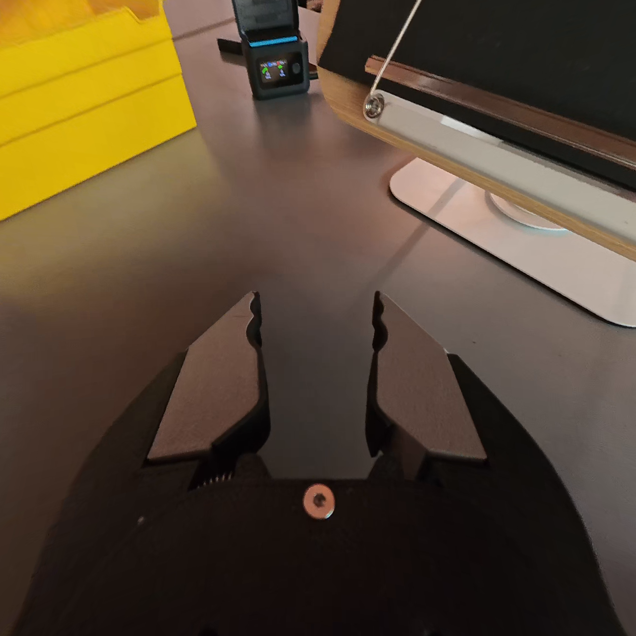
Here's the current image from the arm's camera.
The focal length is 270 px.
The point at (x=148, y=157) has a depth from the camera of 0.298m.
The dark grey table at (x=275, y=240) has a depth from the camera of 0.231m.
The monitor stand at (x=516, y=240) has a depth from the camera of 0.217m.
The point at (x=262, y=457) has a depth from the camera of 0.152m.
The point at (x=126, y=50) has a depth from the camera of 0.236m.
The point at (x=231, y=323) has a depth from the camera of 0.106m.
